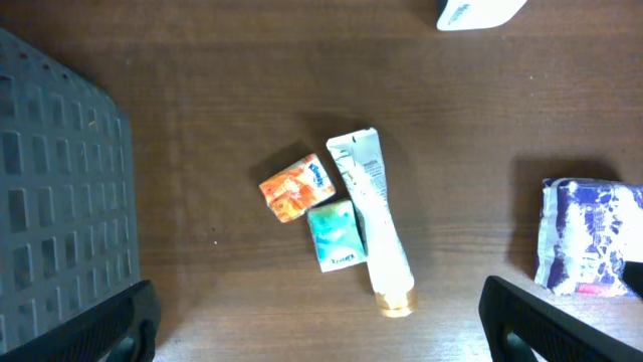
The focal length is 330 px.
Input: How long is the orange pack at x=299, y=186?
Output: approx. 7.6 centimeters
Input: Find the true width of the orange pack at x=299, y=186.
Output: approx. 5.3 centimeters
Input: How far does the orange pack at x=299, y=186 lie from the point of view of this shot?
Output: approx. 37.3 centimeters
